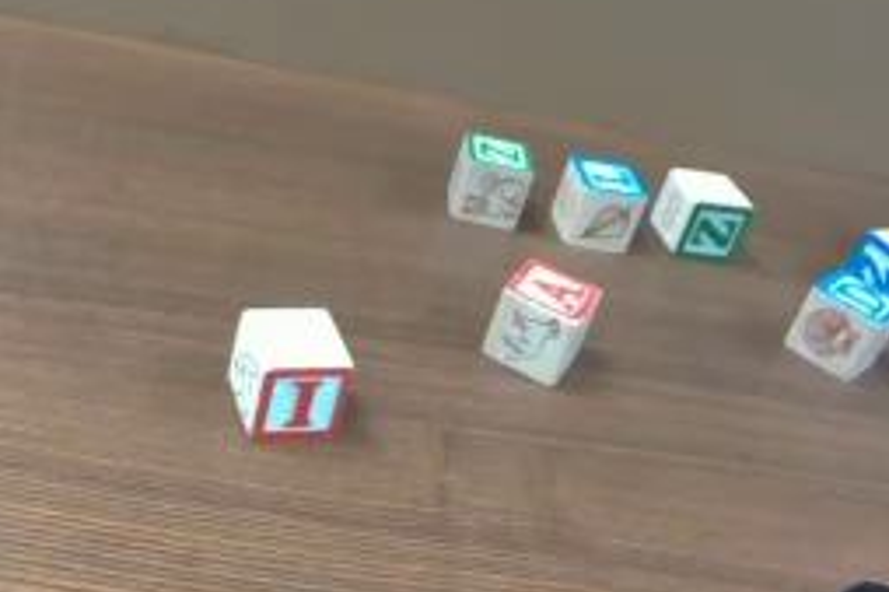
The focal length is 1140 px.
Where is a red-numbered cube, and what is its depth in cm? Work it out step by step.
Position in the image: (288, 359)
Edge pixels: (290, 310), (290, 439)
Size in the image = 439 − 310 = 129 px
True size ≈ 4.1 cm
Depth = focal length × true size ÷ size in the image = 1140 × 4.1 ÷ 129 = 36.2 cm
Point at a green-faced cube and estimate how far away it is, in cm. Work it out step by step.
Position in the image: (701, 218)
Edge pixels: (652, 208), (749, 222)
Size in the image = √((749 − 652)² + (222 − 208)²) = 98 px
True size ≈ 4.3 cm
Depth = focal length × true size ÷ size in the image = 1140 × 4.3 ÷ 98 = 50.0 cm
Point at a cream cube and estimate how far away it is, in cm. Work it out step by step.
Position in the image: (544, 313)
Edge pixels: (520, 369), (562, 273)
Size in the image = √((562 − 520)² + (369 − 273)²) = 105 px
True size ≈ 3.8 cm
Depth = focal length × true size ÷ size in the image = 1140 × 3.8 ÷ 105 = 41.3 cm
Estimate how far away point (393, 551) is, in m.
0.331
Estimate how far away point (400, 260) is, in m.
0.472
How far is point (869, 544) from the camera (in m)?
0.374
